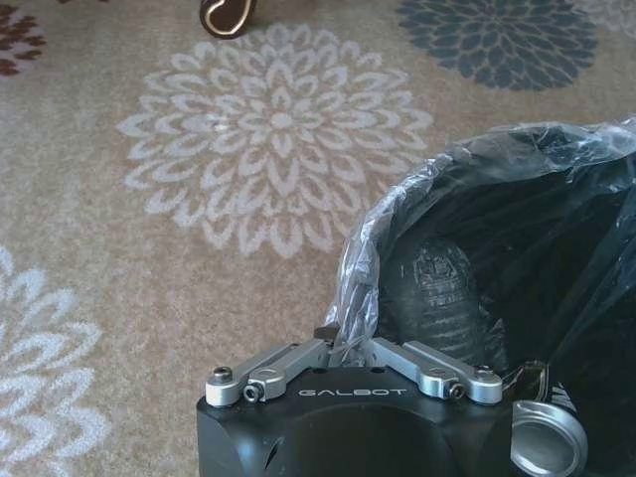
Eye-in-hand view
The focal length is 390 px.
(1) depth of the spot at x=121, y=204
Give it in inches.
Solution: Its depth is about 19.5 inches.
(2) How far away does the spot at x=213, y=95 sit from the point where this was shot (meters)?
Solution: Roughly 0.589 meters from the viewpoint.
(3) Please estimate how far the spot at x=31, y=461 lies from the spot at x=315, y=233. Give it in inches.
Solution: About 14.4 inches.
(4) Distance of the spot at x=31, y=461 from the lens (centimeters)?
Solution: It's roughly 36.4 centimeters from the lens.
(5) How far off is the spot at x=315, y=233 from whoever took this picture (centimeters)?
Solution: Approximately 49.6 centimeters.
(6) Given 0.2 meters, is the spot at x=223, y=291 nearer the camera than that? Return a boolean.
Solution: false
